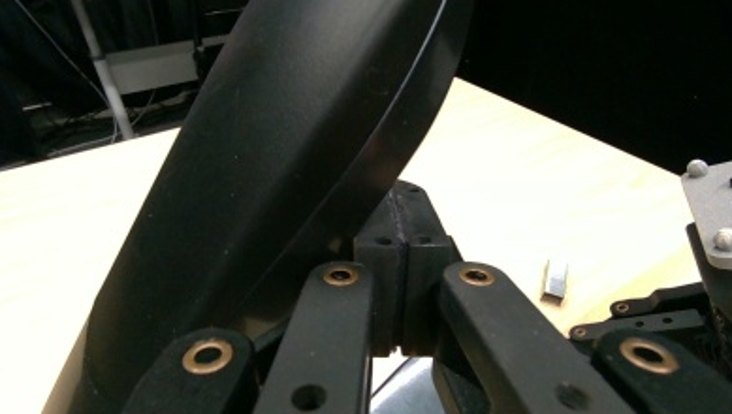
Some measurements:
**Question:** Of the point at (505, 164) and the point at (119, 85), which sits deeper in the scene? Reply in plain English.
**Answer:** The point at (119, 85) is the farther one.

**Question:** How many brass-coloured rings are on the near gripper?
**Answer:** There are four brass-coloured rings on the near gripper.

**Question:** Say how far the staple strip near (554, 275) is from the point at (87, 119). Reply in plain English.
**Answer:** ~195 cm

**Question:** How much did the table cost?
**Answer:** The photo can't show what the table cost.

**Question:** Estimate, in the real 3D scene, the distance from the point at (119, 85) to the point at (505, 164). Reply in plain English.
**Answer:** roughly 147 cm

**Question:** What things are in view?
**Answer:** A large black curved object, a black gripper, a small shiny metal piece, a light wooden tabletop, and part of another mechanical device at the right.

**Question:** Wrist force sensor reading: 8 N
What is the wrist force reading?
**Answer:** 8 N

**Question:** Report the depth value at the staple strip near (554, 275). Reply in plain English.
**Answer:** Around 28 cm.

